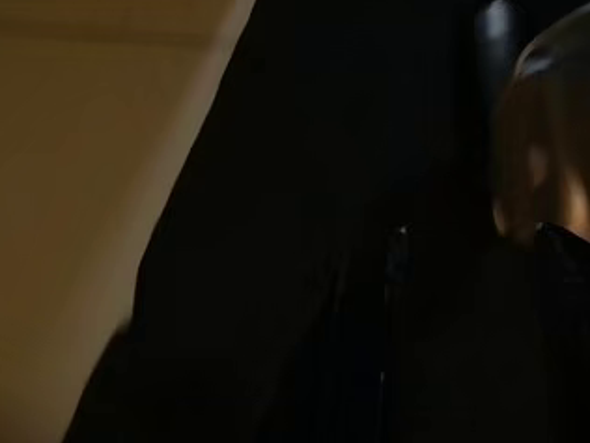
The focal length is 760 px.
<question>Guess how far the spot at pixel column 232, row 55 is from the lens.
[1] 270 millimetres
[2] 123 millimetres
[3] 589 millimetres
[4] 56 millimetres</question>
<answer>3</answer>
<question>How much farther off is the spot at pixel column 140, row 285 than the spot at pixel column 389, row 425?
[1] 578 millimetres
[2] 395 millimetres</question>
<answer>1</answer>
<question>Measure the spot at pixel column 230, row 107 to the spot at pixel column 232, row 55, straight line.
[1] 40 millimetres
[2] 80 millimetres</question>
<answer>1</answer>
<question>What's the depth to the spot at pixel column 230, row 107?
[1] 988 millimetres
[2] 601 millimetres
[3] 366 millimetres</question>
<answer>2</answer>
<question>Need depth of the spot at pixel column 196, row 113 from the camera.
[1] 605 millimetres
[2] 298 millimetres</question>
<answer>1</answer>
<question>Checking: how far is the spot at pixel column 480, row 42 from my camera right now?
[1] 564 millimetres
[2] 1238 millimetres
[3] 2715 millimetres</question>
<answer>1</answer>
